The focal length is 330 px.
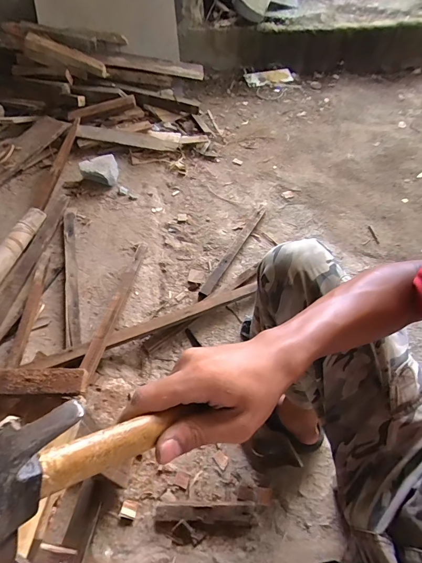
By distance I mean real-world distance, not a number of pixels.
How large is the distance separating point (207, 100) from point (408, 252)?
1.197m

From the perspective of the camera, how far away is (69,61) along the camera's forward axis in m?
1.375

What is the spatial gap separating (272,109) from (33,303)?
1.499 m

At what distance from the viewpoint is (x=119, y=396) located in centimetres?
81.2

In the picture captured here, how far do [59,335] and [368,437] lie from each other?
762mm

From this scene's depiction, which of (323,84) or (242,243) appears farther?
(323,84)

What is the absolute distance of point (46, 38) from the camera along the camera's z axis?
1344 mm

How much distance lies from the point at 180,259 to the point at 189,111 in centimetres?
83.9

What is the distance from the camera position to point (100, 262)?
3.400 feet

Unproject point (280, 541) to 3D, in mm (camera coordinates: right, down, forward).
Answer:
(141, 527, 678)

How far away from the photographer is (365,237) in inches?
46.77

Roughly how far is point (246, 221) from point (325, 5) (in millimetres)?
1650

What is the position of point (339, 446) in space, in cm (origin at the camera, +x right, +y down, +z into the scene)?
(18.3, 23.5, 47.5)

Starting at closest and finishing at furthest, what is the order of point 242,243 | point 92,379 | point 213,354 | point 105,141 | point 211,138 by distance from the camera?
point 213,354
point 92,379
point 242,243
point 105,141
point 211,138

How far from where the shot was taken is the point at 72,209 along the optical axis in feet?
3.821

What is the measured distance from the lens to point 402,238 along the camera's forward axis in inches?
47.72

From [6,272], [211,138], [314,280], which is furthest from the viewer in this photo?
[211,138]

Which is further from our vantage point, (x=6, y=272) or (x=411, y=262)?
(x=6, y=272)

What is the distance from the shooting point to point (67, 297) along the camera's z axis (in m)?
0.944

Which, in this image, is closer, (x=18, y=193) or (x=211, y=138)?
(x=18, y=193)

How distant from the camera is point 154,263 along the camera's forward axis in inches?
42.18

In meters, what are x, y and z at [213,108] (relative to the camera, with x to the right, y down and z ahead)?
(0.012, -0.843, 1.628)

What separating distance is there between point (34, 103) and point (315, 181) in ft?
4.013
